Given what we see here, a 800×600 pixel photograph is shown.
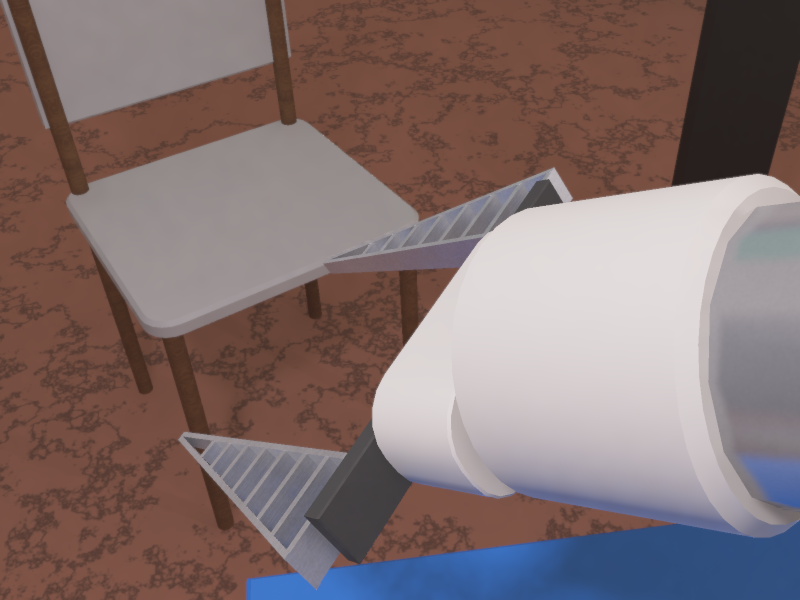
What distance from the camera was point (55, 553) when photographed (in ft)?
4.586

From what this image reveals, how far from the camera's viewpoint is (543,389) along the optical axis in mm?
174

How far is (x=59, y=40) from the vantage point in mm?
1242

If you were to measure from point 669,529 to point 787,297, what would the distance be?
23.4cm

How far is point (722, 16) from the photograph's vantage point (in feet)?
4.573

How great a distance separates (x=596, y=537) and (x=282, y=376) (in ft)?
4.516

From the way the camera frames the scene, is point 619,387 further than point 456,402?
No

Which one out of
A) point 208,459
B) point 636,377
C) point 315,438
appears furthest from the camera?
point 315,438

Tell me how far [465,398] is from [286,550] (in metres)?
0.060

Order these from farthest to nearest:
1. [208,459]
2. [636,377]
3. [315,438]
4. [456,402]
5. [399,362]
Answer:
[315,438]
[208,459]
[399,362]
[456,402]
[636,377]

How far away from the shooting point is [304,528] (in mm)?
211

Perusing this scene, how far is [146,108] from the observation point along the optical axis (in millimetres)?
2598

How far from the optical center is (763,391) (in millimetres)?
146

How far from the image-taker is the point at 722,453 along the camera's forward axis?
15.5cm

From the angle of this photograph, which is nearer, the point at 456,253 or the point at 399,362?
the point at 399,362

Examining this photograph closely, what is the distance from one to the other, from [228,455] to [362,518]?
0.235ft

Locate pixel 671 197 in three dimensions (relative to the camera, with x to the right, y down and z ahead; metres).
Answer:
(0.055, -0.021, 0.173)

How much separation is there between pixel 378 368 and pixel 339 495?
1490mm

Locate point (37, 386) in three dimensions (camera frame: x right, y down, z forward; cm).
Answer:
(-71.9, 17.2, 169.7)

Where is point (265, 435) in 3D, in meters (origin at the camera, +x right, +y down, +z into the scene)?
(-0.248, 0.249, 1.575)

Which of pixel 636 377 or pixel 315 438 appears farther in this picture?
pixel 315 438

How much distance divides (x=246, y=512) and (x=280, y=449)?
0.022m

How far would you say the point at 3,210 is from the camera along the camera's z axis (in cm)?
219.4
